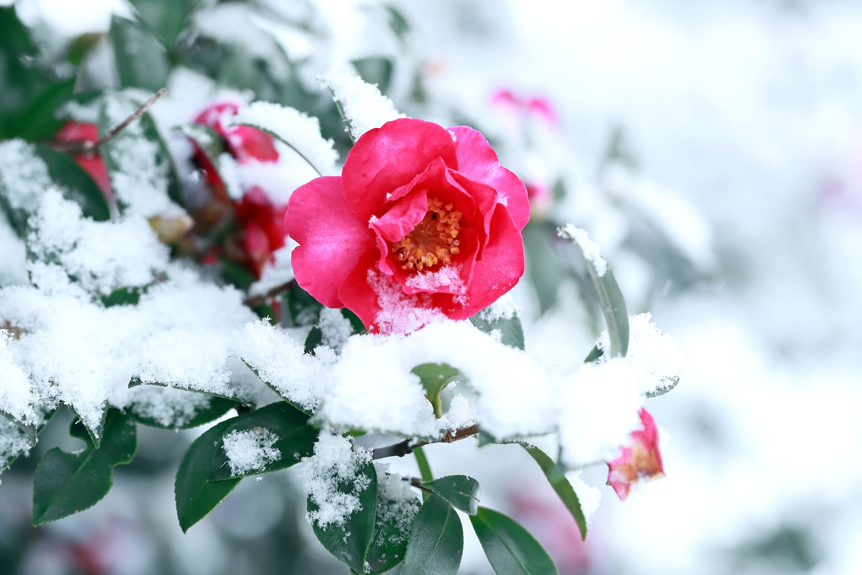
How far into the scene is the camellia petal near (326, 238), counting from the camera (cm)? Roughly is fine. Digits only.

22

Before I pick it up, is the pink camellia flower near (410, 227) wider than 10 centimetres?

nope

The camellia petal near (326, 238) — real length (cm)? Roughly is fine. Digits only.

3

